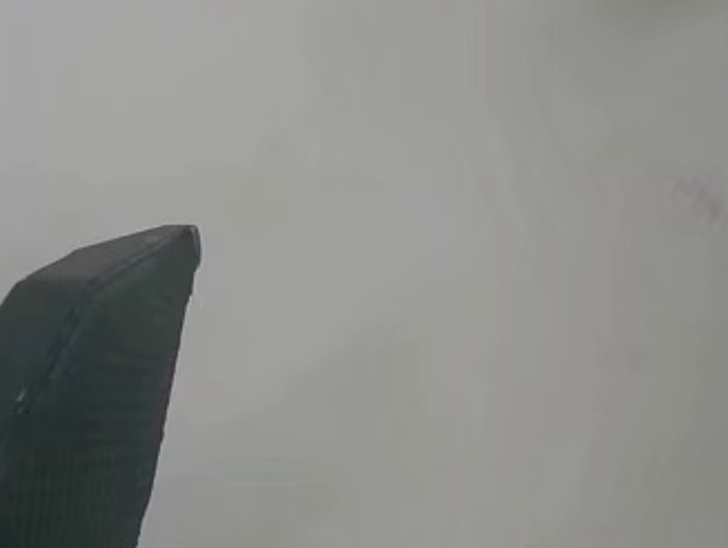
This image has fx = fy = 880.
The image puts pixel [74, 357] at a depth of 0.07 metres.
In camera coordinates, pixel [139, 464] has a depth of 0.09 metres.
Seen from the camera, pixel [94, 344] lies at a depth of 0.07 metres.
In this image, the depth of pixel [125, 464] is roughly 0.08 metres.
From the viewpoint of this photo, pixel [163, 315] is 0.09 metres away.
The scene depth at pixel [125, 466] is 0.08 metres.
